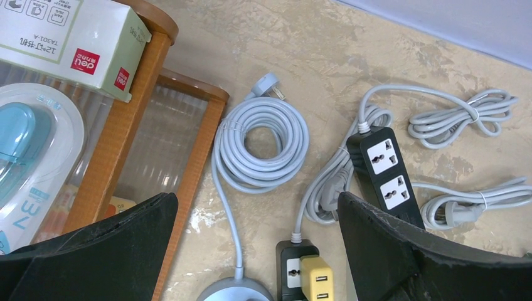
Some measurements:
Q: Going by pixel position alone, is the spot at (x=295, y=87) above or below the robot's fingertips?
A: Above
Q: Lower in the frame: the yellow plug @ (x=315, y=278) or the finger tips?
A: The yellow plug @ (x=315, y=278)
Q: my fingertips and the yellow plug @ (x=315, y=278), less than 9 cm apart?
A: No
